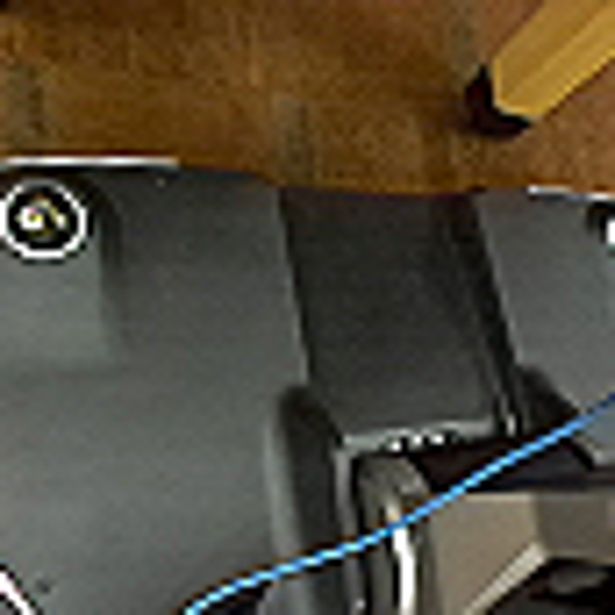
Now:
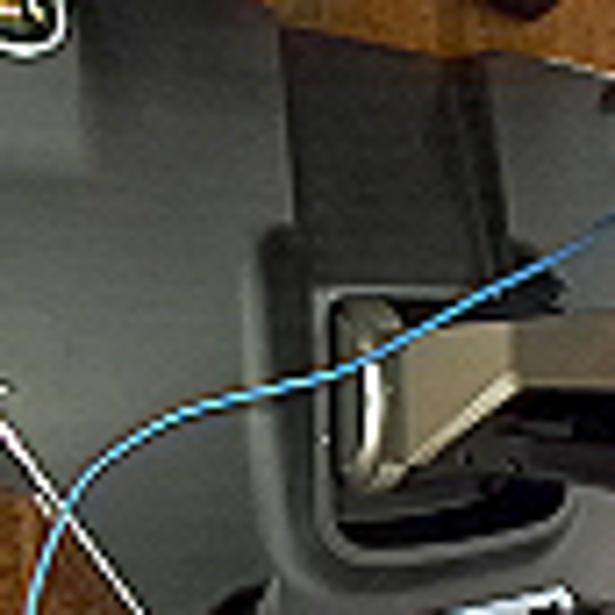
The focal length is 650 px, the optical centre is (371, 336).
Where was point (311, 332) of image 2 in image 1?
[334, 488]
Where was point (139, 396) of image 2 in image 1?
[173, 577]
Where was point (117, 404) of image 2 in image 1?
[151, 589]
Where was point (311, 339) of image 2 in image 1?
[334, 496]
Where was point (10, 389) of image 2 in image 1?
[48, 589]
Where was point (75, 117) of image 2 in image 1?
[97, 309]
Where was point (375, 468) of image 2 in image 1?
out of view
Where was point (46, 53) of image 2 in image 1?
[69, 254]
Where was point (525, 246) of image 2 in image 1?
[534, 375]
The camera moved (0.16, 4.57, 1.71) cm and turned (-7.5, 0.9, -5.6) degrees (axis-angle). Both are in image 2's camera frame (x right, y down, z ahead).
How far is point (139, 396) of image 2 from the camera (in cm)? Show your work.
Same point in image 1: (173, 577)
Lens distortion: small
Corrected for the turn = (173, 577) rotated by (7.5, -0.9, 5.6) degrees = (151, 465)
Parallax in y = 465 - 396 = 69 px
Pixels from centre = 465 - 336 = 129 px
Depth = (focal length × move down - pixels from centre × move ahead) / parallax = (650 × 4.57 - 129 × 1.71) / 69 = (2970.5 - 220.59) / 69 = 2749.91 / 69 = 39.9 cm
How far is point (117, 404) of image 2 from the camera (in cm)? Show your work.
Same point in image 1: (151, 589)
Lens distortion: small
Corrected for the turn = (151, 589) rotated by (7.5, -0.9, 5.6) degrees = (129, 474)
Parallax in y = 474 - 404 = 70 px
Pixels from centre = 474 - 336 = 138 px
Depth = (focal length × move down - pixels from centre × move ahead) / parallax = (650 × 4.57 - 138 × 1.71) / 70 = (2970.5 - 235.98) / 70 = 2734.52 / 70 = 39.1 cm
